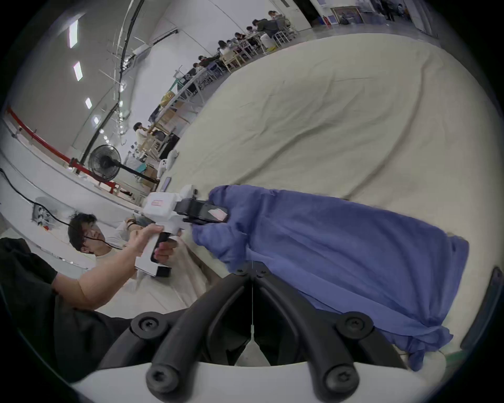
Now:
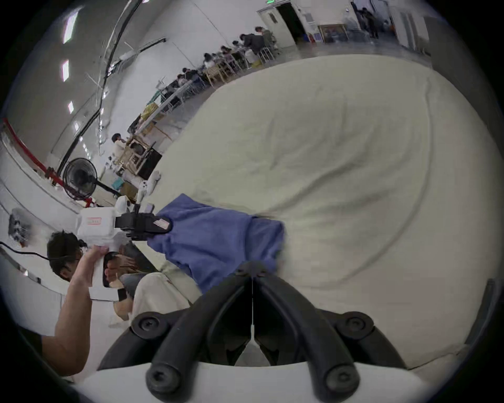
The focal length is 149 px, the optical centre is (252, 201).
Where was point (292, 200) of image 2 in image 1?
[273, 157]
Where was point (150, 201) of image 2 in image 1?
[168, 175]
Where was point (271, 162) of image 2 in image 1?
[263, 130]
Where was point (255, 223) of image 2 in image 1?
moved
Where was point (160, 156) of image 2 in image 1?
[178, 139]
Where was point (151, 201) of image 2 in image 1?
[170, 175]
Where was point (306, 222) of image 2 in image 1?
[281, 173]
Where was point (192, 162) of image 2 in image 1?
[204, 138]
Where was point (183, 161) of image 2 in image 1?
[197, 139]
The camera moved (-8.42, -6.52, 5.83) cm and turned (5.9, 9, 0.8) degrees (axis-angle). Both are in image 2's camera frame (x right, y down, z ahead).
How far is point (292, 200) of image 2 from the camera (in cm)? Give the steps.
Match in image 1: (273, 157)
Lens distortion: small
Corrected for the turn = (273, 157) rotated by (-5.9, -9, -0.8) degrees = (249, 173)
Shift in x = 249 - 292 = -43 px
Pixels from centre = 249 - 252 = -3 px
Depth = (focal length * move right - pixels from centre * move ahead) / shift = (149 * (-8.42) - (-3) * 5.83) / (-43) = (-1254.58 - (-17.49)) / (-43) = -1237.09 / (-43) = 28.8 cm
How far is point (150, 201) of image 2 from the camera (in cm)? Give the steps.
Match in image 1: (168, 175)
Lens distortion: too large to triangulate
Depth by eye ≈ 63.7 cm
